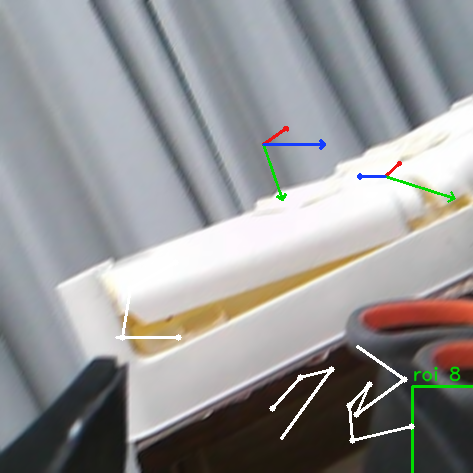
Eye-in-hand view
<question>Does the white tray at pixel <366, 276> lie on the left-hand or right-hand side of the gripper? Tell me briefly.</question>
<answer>Going by the photo, right.</answer>
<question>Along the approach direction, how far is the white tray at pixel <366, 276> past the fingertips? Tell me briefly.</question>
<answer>Around 18.7 centimetres forward.</answer>
